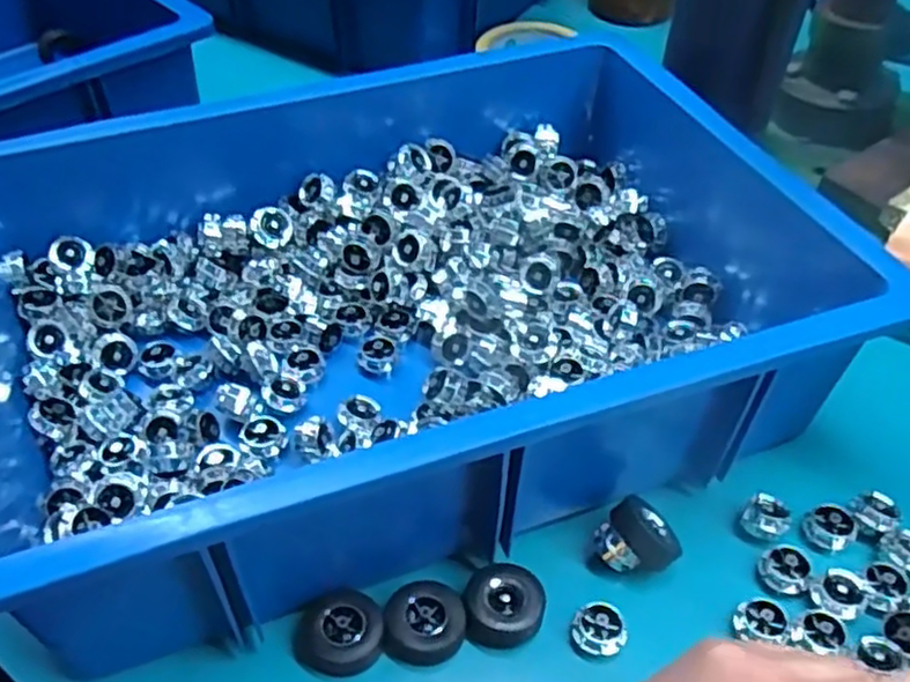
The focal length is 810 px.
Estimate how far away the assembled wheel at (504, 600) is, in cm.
38.9
